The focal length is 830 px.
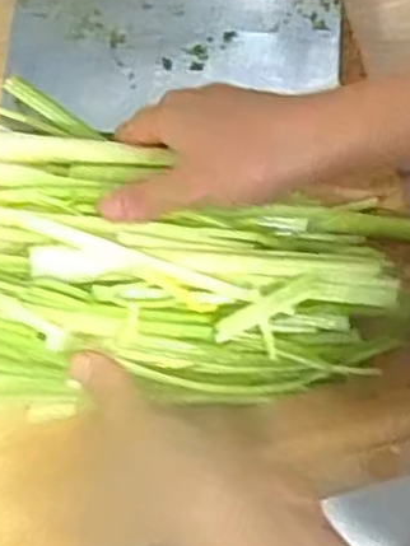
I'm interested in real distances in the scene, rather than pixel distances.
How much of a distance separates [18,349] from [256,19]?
0.22 meters

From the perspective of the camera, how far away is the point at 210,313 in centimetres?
40.4

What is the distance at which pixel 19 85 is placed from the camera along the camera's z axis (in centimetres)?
44.8

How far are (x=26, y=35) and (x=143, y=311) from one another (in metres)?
0.18

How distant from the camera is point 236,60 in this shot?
1.499ft

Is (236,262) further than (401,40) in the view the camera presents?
No

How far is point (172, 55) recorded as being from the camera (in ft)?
1.51

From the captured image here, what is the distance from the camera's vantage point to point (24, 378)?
401 millimetres

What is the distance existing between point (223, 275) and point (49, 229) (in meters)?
0.09

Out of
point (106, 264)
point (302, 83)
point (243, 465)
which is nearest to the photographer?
point (243, 465)

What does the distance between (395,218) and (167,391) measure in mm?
151

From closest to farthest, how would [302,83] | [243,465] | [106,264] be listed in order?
[243,465] < [106,264] < [302,83]

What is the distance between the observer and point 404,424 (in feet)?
1.44

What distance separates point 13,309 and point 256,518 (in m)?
0.16

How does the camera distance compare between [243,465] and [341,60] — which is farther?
[341,60]

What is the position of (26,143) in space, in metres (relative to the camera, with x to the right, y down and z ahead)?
(-0.090, -0.066, 0.417)

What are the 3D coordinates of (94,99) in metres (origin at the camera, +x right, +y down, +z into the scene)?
(-0.063, -0.098, 0.464)

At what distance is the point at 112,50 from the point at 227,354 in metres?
0.19

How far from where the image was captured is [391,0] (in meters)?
0.49

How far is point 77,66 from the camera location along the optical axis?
467 mm

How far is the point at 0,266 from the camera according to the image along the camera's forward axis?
420mm

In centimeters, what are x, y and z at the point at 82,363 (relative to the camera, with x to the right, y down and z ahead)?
(-5.2, 3.7, 36.9)

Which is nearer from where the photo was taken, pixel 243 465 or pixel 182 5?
pixel 243 465
